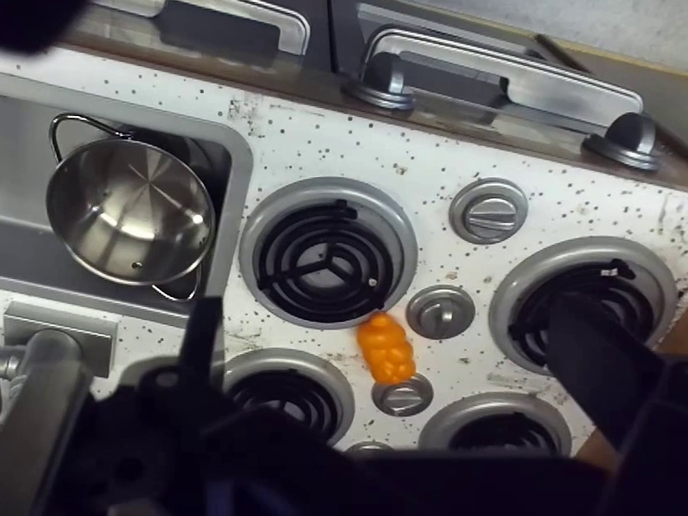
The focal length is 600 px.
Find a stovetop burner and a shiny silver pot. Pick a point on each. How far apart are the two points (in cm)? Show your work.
Stovetop burner: at (324, 258), depth: about 45.9 cm
Shiny silver pot: at (127, 197), depth: about 46.7 cm
Offset in the image plane: about 15.9 cm
Depth offset = 46.7 - 45.9 = 0.8 cm
Distance = sqrt(offset in the image plane^2 + depth offset^2) = sqrt(15.9^2 + 0.8^2) = 15.9 cm
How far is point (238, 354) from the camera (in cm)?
52.8
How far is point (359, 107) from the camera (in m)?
0.412
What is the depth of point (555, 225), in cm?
43.8
